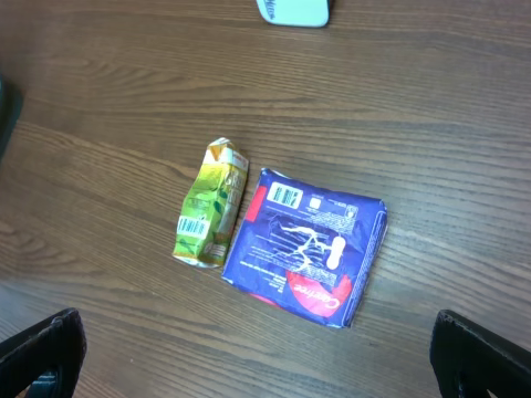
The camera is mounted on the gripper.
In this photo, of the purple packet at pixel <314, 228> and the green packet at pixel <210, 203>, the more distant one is the green packet.
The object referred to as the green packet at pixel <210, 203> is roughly 5.5 inches long.
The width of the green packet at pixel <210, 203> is 2.3 inches.
